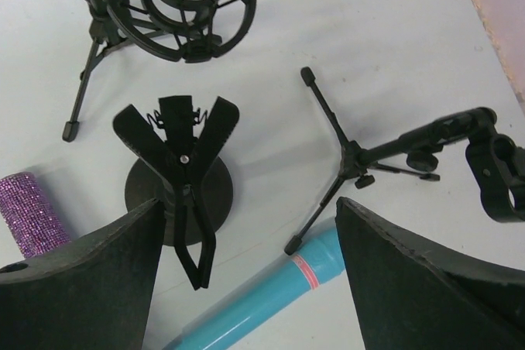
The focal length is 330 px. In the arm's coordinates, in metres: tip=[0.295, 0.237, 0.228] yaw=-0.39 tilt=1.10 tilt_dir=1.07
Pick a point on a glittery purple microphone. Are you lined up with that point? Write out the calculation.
Glittery purple microphone: at (39, 235)
Spot straight below the gripper: (207, 222)
Offset right in the image ≈ -0.149 m
Offset up in the image ≈ -0.014 m
Image right, in the arm's axes = (cos(yaw), sin(yaw)) = (cos(-0.39), sin(-0.39)) = (0.925, -0.380)
Image up, in the arm's axes = (-sin(yaw), cos(yaw)) = (0.380, 0.925)
Move = offset right × image right + offset up × image up = -0.149 × (0.925, -0.380) + (-0.014) × (0.380, 0.925) = (-0.143, 0.044) m
Target = tip + move = (0.295, 0.237) + (-0.143, 0.044) = (0.152, 0.281) m
Distance to move = √((-0.143)² + 0.044²) = 0.150 m
Lined up (within 0.02 m)? 0.150 ≥ 0.02, so no
